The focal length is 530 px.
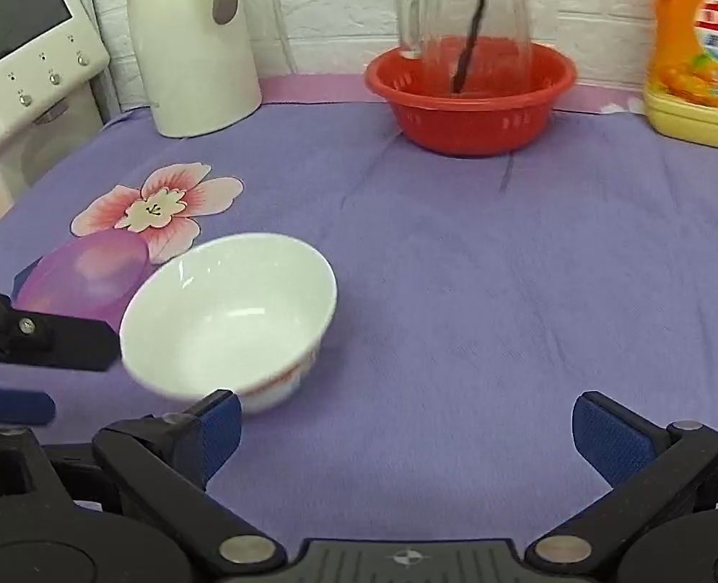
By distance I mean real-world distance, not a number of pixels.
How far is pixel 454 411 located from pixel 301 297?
0.10m

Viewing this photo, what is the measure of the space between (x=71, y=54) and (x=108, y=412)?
0.54 m

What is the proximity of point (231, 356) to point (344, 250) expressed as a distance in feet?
0.37

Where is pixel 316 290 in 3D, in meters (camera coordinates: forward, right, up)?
(0.268, -0.021, 0.001)

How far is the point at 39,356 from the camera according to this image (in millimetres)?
162

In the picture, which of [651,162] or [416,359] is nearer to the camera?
[416,359]

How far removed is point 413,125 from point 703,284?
0.26 m

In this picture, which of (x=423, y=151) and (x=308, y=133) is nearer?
(x=423, y=151)

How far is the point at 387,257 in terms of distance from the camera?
0.34 meters

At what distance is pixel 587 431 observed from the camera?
11.7 cm

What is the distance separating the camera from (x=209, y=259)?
0.962 ft

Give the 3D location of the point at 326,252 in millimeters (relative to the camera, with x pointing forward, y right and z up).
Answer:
(358, -22, 26)

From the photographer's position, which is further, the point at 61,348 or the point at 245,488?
the point at 245,488

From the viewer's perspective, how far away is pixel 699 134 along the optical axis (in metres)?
0.39

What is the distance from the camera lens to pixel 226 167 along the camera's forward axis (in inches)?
18.63

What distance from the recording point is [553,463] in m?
0.22

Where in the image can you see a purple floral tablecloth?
(553, 262)

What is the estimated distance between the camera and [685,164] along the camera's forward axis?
1.251 feet
